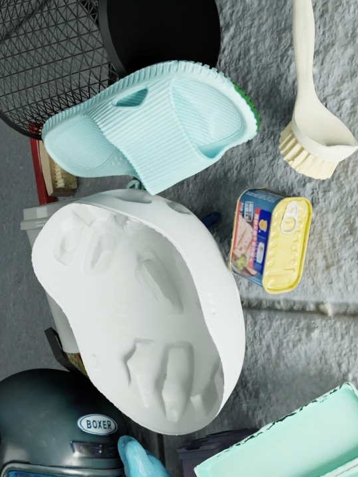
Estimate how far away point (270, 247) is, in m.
0.595
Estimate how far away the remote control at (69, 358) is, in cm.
98.4
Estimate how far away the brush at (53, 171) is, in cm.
100.6
